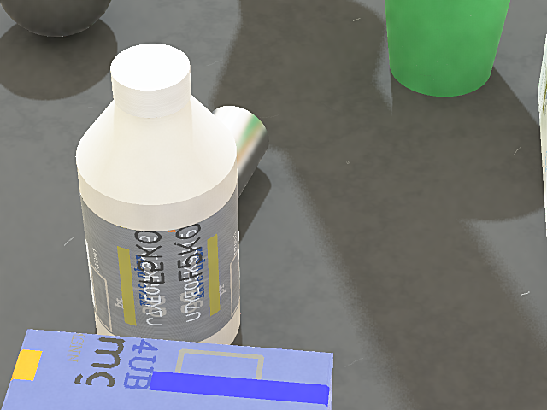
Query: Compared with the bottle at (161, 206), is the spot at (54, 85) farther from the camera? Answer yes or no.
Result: Yes.
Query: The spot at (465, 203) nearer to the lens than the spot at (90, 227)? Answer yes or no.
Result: No.
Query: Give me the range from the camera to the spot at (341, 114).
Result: 743 millimeters.
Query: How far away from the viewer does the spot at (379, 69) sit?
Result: 773 millimeters.
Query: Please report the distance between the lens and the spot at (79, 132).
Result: 733 millimeters.
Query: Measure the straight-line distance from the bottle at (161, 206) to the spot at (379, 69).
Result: 258 millimeters.
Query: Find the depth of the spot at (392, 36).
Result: 748 millimeters.
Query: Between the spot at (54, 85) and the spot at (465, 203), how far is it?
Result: 230 millimeters.
